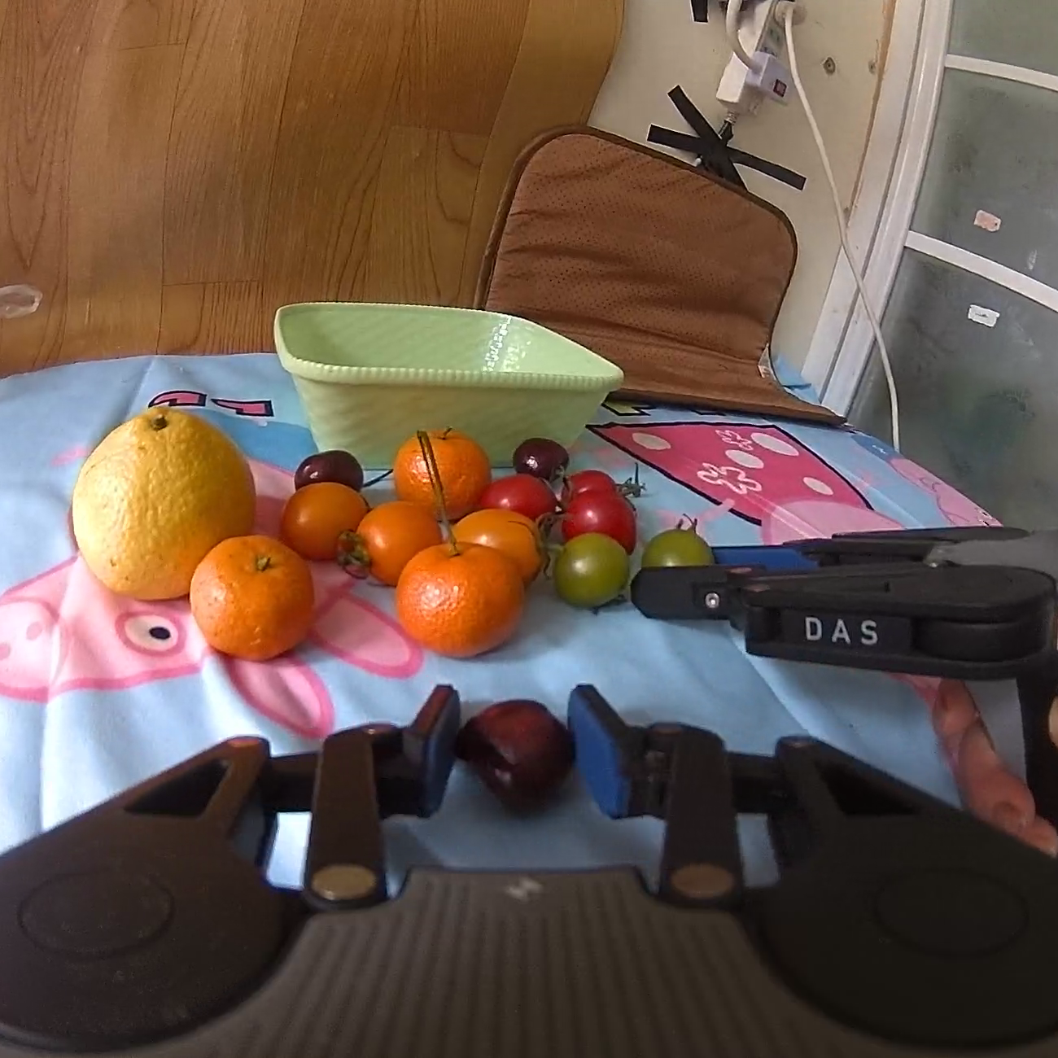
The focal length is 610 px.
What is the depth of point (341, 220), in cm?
43.6
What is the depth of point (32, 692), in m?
0.13
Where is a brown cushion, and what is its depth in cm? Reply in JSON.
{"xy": [636, 255], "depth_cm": 53.9}
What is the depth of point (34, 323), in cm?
35.1
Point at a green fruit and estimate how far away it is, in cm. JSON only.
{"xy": [591, 570], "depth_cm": 21.3}
